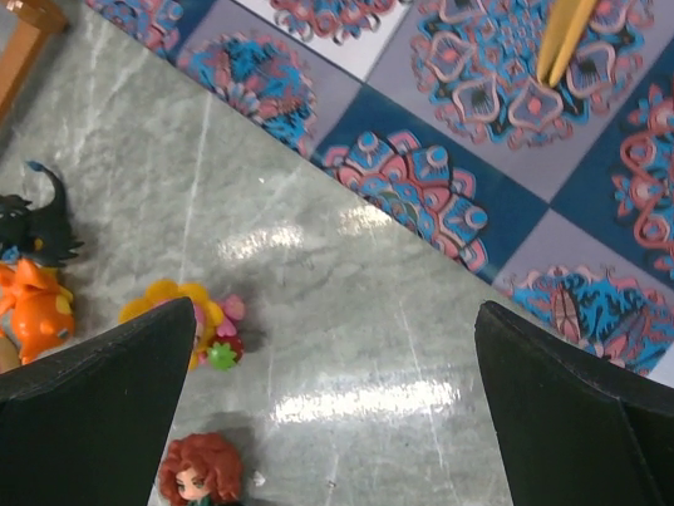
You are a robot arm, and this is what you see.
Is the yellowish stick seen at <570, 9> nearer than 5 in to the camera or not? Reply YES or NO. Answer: NO.
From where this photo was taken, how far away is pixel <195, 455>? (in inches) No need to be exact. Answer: About 11 in.
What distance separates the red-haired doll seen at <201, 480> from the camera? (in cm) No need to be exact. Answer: About 28 cm.
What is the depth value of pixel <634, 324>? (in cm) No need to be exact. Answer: About 21 cm.
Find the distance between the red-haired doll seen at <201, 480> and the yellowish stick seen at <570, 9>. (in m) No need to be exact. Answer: About 0.31 m.
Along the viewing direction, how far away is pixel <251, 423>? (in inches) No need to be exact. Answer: About 12 in.
